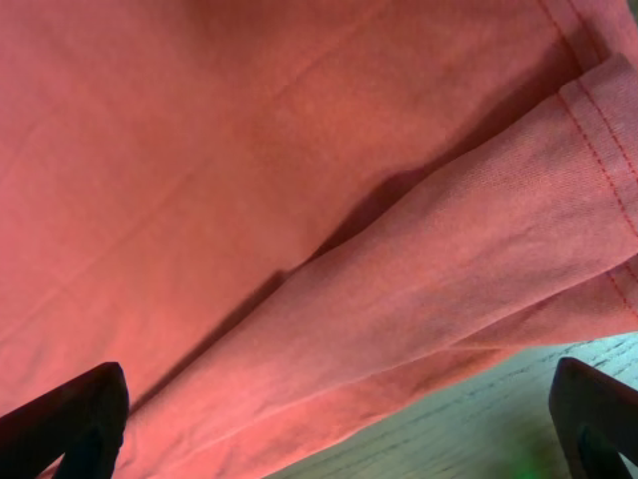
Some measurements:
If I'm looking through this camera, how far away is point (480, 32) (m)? Estimated at 0.138 metres.
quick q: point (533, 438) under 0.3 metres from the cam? Yep.
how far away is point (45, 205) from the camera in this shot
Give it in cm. It's roughly 22.3 centimetres from the lens.
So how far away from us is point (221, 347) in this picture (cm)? Point (221, 347) sits about 22.5 centimetres away.
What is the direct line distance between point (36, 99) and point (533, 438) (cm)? ~28.6 centimetres
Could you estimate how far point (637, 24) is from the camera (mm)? Approximately 127 millimetres.
